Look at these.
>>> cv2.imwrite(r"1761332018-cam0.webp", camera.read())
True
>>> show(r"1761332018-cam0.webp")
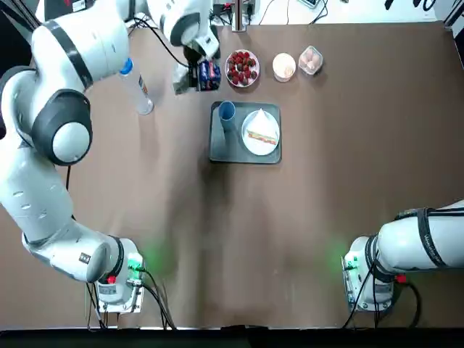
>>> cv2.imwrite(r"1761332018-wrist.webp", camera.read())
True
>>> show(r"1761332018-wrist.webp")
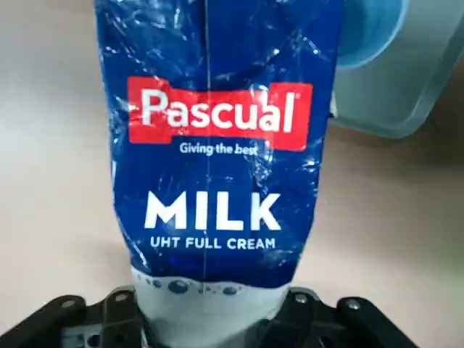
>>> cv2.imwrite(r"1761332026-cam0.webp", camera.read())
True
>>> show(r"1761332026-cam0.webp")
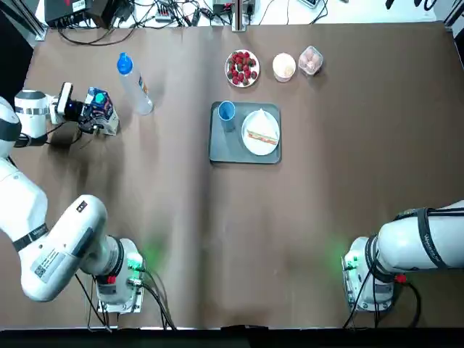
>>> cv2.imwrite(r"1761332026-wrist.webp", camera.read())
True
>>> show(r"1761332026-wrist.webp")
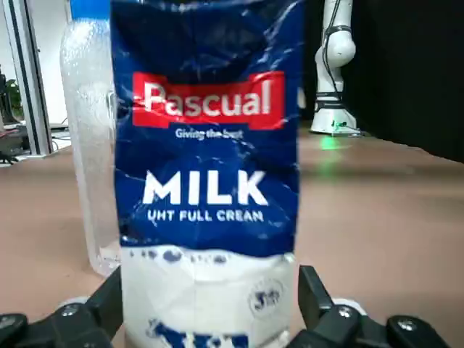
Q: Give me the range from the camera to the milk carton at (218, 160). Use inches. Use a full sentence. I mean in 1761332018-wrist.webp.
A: The range from the camera to the milk carton at (218, 160) is 2.8 inches.
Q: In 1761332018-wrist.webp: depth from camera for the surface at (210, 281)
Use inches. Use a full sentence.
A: Relative to the camera, the surface at (210, 281) sits at a depth of 3.1 inches.
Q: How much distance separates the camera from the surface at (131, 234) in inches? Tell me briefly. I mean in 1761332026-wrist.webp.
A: The depth at the surface at (131, 234) is 3.5 inches.
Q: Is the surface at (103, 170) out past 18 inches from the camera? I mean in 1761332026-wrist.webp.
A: no
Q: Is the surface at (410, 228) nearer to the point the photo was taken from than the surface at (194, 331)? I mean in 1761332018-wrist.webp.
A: no
